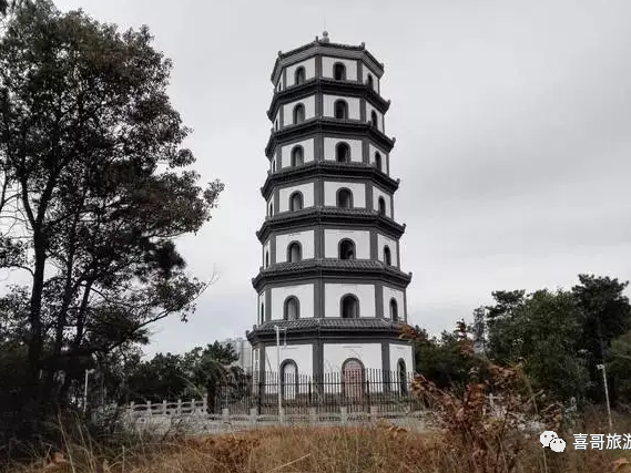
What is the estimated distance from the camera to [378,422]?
4631mm

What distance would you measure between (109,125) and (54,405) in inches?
166

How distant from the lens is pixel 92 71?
8.49 m

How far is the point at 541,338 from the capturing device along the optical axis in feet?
73.4

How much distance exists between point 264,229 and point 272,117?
5483 millimetres

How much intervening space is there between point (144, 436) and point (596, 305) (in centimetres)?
3412

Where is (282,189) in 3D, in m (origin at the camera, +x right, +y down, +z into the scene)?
(-1.34, -1.87, 23.52)

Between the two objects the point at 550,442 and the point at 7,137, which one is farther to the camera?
the point at 7,137

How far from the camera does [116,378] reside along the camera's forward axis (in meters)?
8.79

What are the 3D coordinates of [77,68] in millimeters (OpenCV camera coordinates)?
(-3416, -2415, 8392)

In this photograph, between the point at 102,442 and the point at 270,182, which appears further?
the point at 270,182

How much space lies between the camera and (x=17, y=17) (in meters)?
8.39

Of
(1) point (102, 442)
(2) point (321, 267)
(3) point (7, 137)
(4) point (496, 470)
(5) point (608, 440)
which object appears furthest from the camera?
(2) point (321, 267)

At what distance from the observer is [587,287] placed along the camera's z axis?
36515 mm

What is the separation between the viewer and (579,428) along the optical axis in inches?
177

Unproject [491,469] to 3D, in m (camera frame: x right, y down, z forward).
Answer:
(0.96, 1.26, 3.17)

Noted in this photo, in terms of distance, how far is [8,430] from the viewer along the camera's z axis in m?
7.31

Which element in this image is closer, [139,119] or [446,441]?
[446,441]

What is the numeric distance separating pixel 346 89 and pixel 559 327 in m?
12.5

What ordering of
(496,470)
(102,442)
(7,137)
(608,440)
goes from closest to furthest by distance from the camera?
(496,470) < (608,440) < (102,442) < (7,137)

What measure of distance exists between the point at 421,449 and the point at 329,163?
19.1 m

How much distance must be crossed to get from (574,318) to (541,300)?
3452 mm

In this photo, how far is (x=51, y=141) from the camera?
8.35 meters
